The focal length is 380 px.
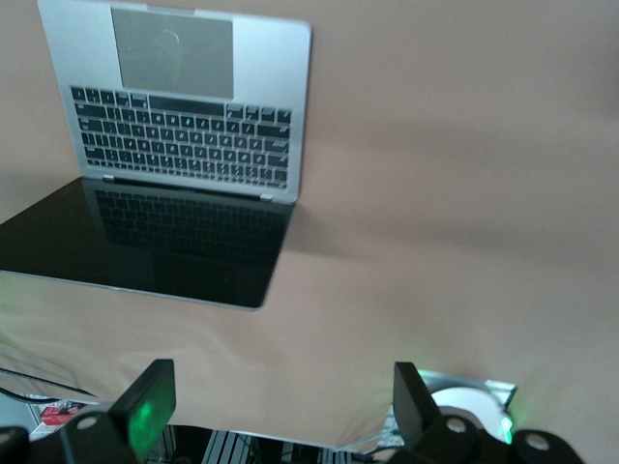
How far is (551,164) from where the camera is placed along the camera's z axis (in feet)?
1.470

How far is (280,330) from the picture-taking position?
62.8cm

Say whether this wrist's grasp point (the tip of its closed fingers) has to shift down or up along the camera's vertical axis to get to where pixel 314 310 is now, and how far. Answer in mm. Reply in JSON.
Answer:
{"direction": "down", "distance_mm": 64}

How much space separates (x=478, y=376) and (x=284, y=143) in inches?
19.90

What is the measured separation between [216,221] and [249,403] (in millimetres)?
452

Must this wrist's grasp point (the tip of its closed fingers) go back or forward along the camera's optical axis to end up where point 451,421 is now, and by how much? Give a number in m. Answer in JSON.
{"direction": "back", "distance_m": 0.059}

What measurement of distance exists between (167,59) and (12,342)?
660 millimetres

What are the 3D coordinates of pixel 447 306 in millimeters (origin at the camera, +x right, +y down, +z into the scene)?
(206, 112, 568)

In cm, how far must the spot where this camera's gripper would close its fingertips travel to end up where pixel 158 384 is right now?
5.4

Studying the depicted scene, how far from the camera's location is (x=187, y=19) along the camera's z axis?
0.405 meters

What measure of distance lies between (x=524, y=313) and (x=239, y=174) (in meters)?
0.465

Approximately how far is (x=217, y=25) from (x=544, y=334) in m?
0.626

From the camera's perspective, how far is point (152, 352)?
69.0 centimetres

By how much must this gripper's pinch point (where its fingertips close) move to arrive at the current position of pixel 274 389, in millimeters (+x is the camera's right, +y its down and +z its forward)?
(-60, 234, 541)

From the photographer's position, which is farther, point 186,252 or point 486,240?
point 486,240

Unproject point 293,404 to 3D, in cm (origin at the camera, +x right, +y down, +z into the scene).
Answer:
(-3.6, 33.1, 72.1)

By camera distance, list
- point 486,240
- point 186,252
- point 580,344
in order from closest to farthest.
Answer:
point 186,252
point 486,240
point 580,344

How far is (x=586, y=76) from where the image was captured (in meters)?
0.399

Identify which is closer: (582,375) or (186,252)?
(186,252)

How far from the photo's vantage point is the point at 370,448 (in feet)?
2.504

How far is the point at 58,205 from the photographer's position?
442mm

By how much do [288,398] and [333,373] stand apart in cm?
11.5

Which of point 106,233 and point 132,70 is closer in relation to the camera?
point 106,233

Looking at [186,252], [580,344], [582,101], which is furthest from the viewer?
[580,344]

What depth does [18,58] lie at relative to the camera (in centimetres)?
45.2

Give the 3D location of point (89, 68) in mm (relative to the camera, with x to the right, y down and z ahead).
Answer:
(-267, -199, 445)

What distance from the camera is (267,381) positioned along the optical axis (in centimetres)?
69.5
